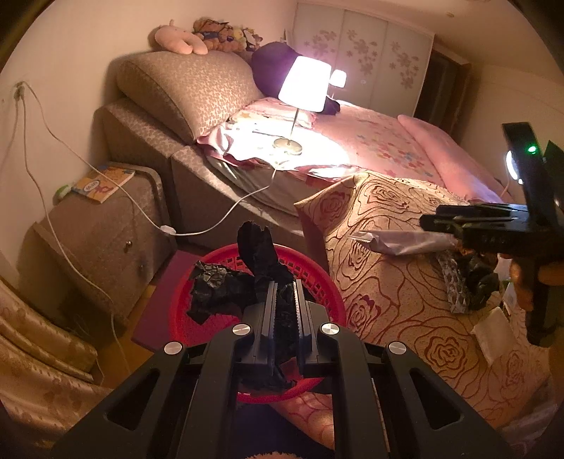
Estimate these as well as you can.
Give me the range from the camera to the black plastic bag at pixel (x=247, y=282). 0.129 meters
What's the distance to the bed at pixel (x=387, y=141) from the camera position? 1.103 meters
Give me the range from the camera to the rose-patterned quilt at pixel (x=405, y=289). 0.202 meters
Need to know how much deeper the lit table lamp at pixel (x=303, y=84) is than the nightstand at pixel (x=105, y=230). 0.096 meters
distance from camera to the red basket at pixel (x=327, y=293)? 0.271 meters
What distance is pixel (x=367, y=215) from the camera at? 0.306 meters
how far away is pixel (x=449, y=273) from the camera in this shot 0.217 meters
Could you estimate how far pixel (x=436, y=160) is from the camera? 0.927 meters
